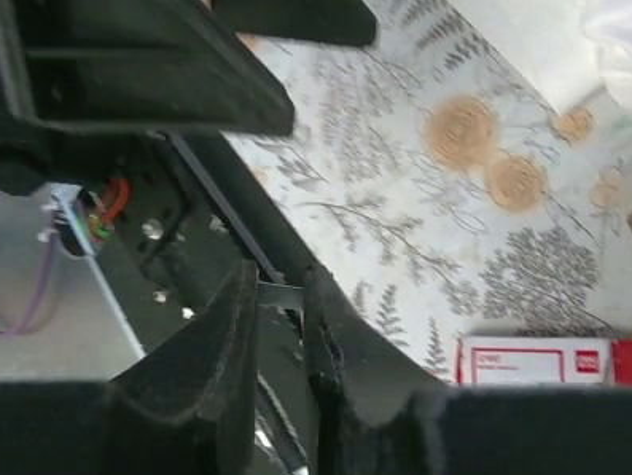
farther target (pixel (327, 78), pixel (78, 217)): pixel (78, 217)
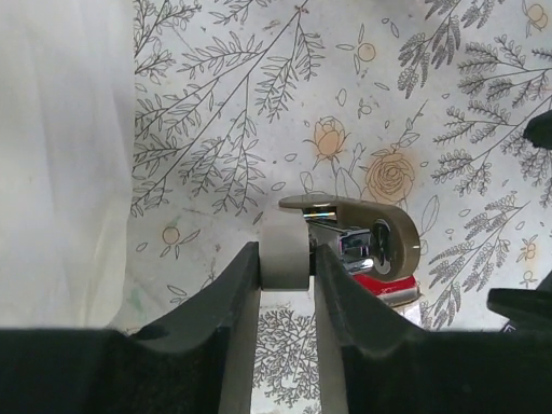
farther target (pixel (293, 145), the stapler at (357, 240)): pixel (293, 145)
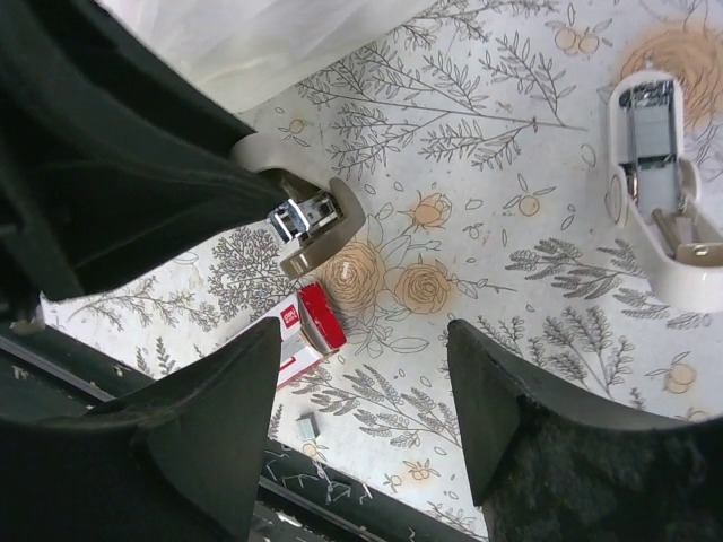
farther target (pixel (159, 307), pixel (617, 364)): pixel (159, 307)
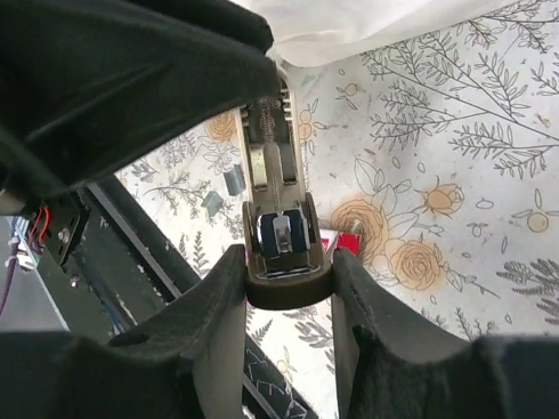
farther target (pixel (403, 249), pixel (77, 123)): pixel (403, 249)
